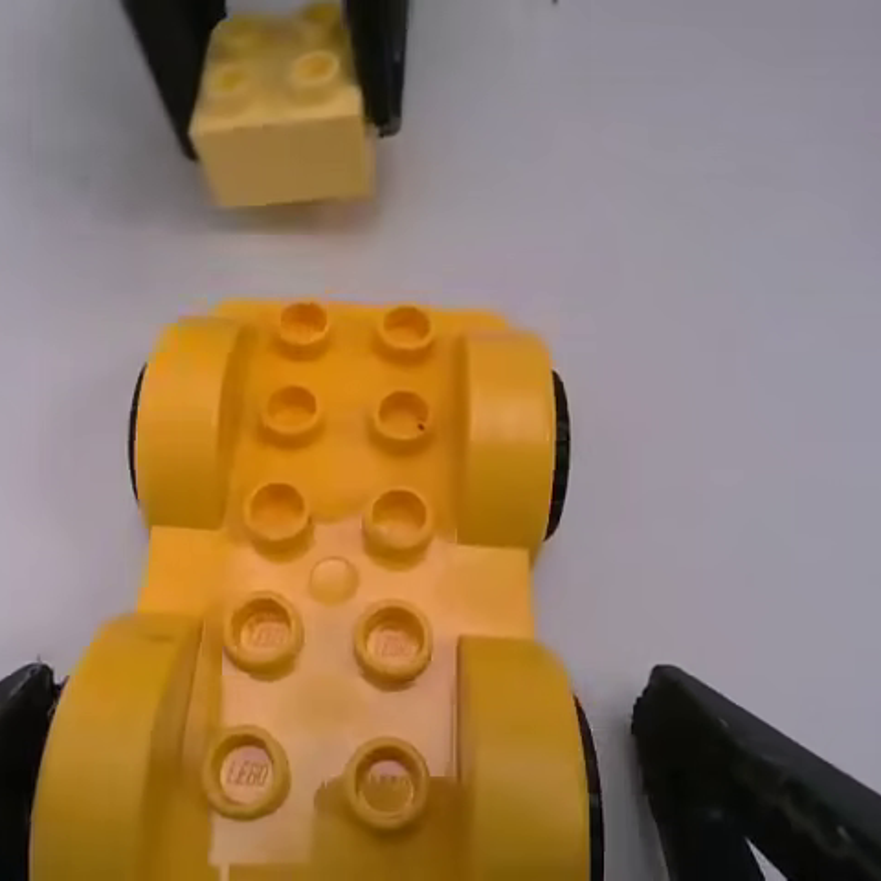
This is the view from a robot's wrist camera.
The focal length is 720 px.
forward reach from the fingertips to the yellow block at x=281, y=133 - 70 mm
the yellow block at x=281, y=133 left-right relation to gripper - left
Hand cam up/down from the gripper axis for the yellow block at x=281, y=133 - up
